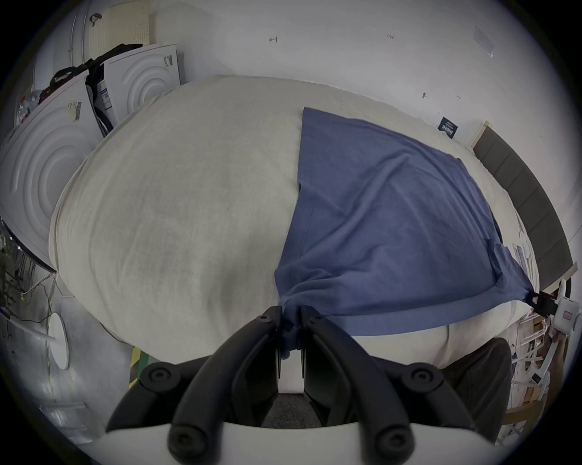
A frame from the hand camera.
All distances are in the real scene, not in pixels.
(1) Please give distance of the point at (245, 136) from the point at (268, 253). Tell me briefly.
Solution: Somewhere around 0.233 metres.
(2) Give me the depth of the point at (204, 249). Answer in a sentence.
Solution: Its depth is about 0.169 metres.
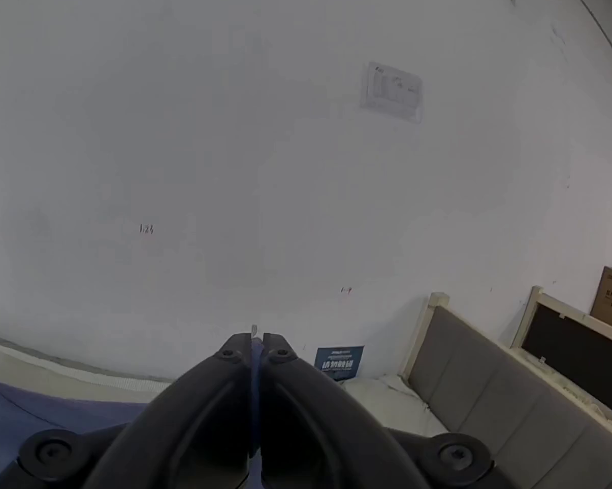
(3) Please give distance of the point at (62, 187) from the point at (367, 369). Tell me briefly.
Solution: Somewhere around 1.175 metres.
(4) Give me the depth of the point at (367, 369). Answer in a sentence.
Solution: Its depth is about 1.009 metres.
